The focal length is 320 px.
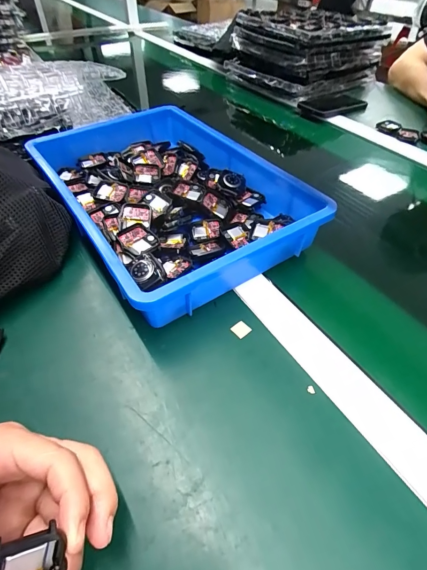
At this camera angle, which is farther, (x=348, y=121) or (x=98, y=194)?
(x=348, y=121)

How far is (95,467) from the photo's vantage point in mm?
198

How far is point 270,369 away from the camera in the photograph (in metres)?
0.295

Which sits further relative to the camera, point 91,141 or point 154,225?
point 91,141

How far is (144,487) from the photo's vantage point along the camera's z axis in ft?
0.765

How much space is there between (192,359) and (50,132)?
41.5 cm

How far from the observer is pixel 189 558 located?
206 mm

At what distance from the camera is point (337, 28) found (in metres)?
0.703

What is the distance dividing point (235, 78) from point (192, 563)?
0.970m

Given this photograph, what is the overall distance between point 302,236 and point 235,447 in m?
0.218

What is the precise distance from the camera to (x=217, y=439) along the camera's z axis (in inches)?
9.92

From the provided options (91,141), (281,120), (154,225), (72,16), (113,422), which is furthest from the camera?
(72,16)

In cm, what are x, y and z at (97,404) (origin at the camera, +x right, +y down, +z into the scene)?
(-9.8, 10.1, 27.2)

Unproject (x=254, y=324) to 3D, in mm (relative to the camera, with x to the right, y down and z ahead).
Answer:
(41, 39, 326)

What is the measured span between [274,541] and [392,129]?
706 millimetres

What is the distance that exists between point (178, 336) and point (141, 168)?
0.267 meters

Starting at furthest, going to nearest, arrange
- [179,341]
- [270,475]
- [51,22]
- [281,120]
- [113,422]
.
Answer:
1. [51,22]
2. [281,120]
3. [179,341]
4. [113,422]
5. [270,475]

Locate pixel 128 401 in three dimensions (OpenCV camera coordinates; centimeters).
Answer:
(-7.2, 9.9, 27.3)

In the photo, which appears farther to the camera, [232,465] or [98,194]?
[98,194]

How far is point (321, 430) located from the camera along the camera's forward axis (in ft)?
0.833

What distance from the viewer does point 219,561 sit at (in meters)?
0.204

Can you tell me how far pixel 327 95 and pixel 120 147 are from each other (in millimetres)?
544

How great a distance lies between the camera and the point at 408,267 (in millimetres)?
924
